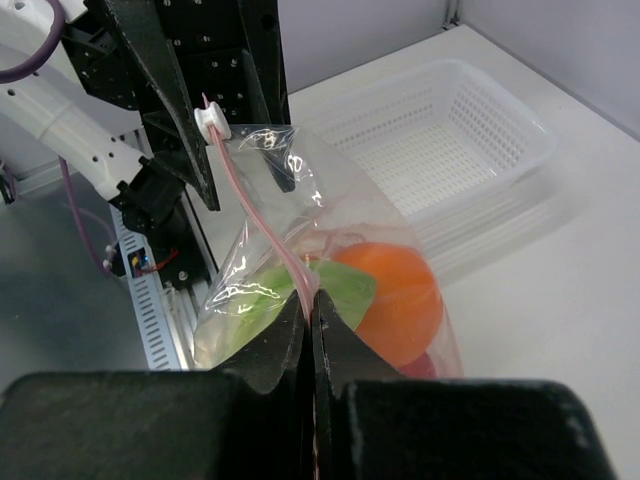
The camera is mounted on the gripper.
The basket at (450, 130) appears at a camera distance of 68 centimeters.
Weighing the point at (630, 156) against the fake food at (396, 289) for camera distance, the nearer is the fake food at (396, 289).
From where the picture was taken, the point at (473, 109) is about 63 centimeters away.
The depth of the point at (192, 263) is 59 centimeters.
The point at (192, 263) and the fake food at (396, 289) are 46 centimeters apart.
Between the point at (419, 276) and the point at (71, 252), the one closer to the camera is the point at (419, 276).
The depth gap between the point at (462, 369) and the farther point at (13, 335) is 10 centimeters.
